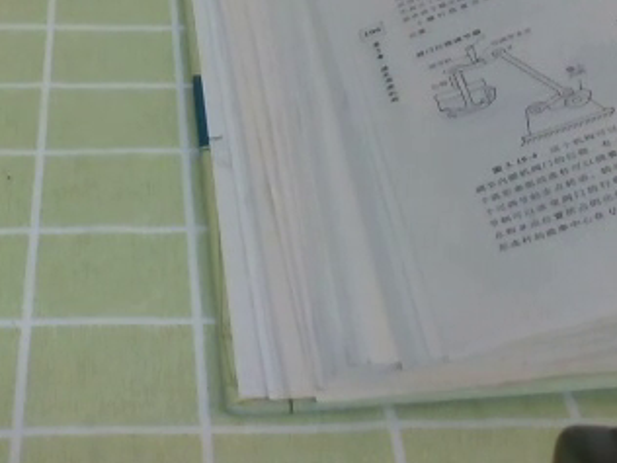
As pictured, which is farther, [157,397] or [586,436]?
[157,397]

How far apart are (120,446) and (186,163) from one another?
0.414ft

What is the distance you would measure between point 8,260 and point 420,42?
0.17 m

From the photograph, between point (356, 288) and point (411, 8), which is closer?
point (356, 288)

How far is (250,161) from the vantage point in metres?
0.41

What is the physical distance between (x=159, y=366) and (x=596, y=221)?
0.13 meters

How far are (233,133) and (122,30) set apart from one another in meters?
0.08

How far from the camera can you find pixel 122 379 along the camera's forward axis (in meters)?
0.33

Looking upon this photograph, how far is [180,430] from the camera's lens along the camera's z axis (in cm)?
31.9

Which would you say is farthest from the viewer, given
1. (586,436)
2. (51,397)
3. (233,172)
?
(233,172)

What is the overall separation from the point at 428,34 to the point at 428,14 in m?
0.01

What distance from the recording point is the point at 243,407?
326 mm

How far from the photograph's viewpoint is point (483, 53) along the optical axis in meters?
0.42

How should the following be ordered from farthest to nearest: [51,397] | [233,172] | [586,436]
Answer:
[233,172] → [51,397] → [586,436]

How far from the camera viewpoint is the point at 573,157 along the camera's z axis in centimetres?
36.7

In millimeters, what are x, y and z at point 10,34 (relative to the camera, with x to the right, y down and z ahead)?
(-119, -79, 463)

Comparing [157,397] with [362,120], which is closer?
[157,397]

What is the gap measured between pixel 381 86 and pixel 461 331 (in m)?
0.12

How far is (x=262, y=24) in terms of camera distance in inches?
18.68

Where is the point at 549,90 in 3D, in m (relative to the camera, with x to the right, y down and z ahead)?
(0.077, -0.046, 0.393)

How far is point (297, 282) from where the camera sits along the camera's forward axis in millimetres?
362

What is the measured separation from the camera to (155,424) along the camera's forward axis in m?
0.32

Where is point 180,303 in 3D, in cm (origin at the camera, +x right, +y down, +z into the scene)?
(-3.9, 2.2, 35.5)
